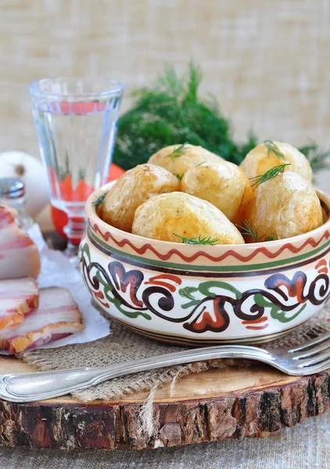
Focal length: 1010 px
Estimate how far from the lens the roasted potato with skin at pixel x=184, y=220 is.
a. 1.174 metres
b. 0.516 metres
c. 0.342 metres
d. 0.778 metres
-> b
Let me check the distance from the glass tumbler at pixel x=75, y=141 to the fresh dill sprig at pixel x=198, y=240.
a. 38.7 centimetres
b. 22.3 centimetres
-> b
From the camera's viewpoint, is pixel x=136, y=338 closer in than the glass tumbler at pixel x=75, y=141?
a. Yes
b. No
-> a
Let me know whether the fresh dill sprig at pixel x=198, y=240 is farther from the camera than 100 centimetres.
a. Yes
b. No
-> b
